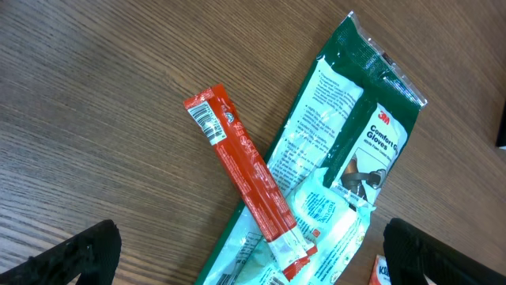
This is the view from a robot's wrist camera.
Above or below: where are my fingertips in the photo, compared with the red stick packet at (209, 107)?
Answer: below
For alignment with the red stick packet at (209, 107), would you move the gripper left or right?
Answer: left
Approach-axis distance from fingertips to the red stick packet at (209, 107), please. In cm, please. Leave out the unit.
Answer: 11.3
